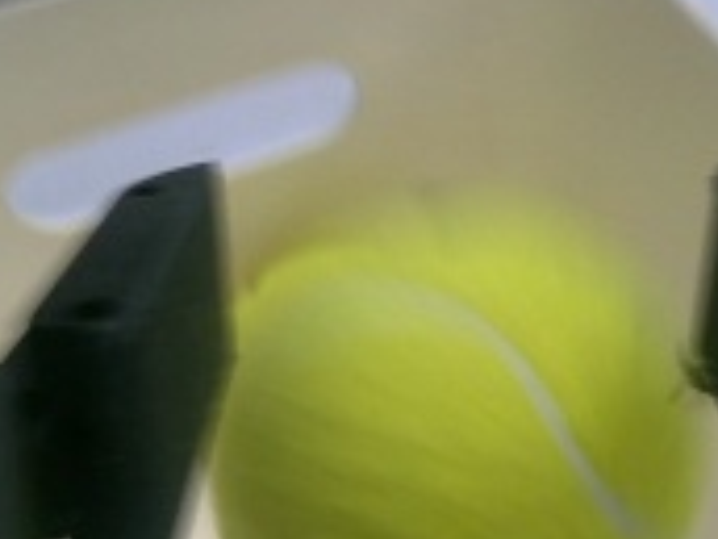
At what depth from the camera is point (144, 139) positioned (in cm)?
34.1

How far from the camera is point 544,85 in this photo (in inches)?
8.46

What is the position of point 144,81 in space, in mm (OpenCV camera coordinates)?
(-46, -40, 200)

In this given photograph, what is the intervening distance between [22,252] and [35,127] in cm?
4.1

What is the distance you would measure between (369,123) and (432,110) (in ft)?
0.054

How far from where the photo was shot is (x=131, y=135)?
13.48 inches

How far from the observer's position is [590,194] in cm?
21.9

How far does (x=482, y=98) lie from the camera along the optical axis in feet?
0.752

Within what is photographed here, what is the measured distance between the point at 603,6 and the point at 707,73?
0.099 ft

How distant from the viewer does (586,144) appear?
211 millimetres

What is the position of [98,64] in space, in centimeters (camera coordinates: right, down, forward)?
(-5.3, -4.2, 19.2)

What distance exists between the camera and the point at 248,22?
19.8cm

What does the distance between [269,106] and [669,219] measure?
7.62 inches

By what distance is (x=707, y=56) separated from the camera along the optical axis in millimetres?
162

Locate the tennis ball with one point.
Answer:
(457, 440)
